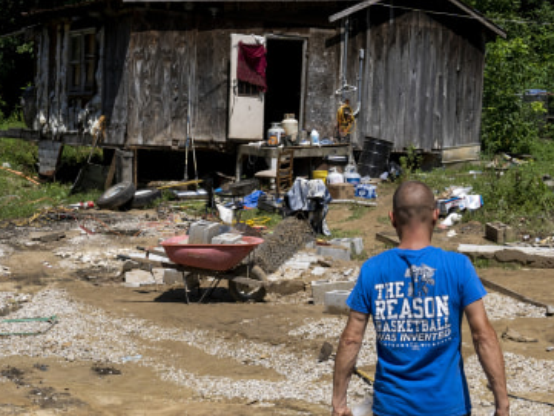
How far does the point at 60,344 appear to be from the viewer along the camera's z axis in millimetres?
9205

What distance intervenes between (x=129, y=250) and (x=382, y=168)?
785 cm

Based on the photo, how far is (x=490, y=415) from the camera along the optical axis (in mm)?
6976

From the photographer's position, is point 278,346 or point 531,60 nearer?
point 278,346

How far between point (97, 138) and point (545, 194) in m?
10.00

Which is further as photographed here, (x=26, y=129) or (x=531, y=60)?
(x=531, y=60)

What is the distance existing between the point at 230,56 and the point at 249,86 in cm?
77

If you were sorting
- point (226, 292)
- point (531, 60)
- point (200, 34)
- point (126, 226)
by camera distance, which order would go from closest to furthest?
1. point (226, 292)
2. point (126, 226)
3. point (200, 34)
4. point (531, 60)

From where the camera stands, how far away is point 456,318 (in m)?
3.83

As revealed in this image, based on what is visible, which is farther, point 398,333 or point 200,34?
point 200,34

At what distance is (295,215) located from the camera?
15.9m

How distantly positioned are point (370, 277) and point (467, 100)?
68.3 ft

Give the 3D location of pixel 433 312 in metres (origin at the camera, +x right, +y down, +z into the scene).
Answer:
(0.65, 0.44, 3.81)

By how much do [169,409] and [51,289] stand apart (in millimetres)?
5376

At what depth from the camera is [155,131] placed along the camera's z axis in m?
20.3

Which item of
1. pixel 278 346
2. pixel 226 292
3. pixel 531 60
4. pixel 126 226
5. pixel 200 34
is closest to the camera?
pixel 278 346

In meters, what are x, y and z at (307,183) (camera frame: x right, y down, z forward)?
(0.52, -0.41, 15.47)

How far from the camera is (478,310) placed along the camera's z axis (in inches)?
149

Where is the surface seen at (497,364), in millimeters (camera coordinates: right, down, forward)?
(921, 653, 3795)

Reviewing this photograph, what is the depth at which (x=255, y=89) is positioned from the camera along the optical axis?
65.8ft

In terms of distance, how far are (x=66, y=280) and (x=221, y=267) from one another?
2.79m

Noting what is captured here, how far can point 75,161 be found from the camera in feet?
78.1

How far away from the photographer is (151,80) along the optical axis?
2025 centimetres
